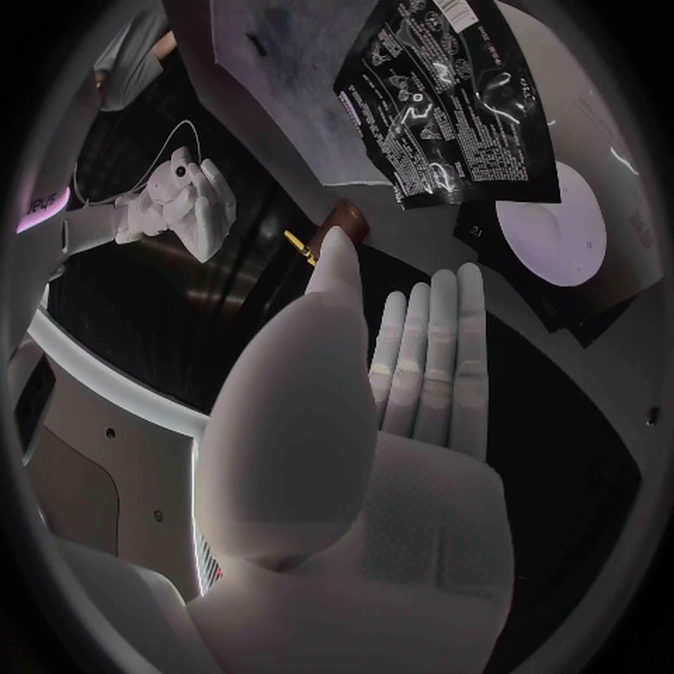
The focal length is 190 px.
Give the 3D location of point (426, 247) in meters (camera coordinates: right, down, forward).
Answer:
(0.127, -0.105, 0.247)

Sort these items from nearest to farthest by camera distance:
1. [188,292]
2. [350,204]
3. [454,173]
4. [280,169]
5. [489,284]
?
1. [454,173]
2. [489,284]
3. [350,204]
4. [280,169]
5. [188,292]

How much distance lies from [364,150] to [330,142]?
6.5cm

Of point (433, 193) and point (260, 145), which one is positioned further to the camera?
point (260, 145)

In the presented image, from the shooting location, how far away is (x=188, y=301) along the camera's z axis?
1.162 meters

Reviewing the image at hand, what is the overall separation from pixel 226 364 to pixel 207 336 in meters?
0.287

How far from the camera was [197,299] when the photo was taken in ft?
3.937

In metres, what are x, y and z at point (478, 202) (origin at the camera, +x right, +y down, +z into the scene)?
(0.117, -0.091, 0.118)

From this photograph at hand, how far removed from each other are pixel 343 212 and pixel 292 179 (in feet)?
0.912

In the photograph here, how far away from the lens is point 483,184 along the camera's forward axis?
95 mm

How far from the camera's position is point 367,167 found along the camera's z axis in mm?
204

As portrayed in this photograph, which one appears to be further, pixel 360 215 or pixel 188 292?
pixel 188 292

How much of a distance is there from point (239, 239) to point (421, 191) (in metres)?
1.373

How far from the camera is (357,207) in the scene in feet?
1.071

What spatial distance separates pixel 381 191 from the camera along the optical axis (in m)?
0.228

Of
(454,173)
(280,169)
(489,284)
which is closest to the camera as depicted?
(454,173)

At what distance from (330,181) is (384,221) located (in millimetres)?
126

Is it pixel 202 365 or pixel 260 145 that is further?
pixel 202 365

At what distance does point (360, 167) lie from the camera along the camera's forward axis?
8.48 inches

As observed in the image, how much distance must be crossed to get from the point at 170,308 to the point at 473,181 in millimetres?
1686

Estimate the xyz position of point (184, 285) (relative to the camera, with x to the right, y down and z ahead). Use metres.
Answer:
(-1.133, -0.309, 1.106)

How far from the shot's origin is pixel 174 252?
3.224ft

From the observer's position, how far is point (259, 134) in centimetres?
34.1
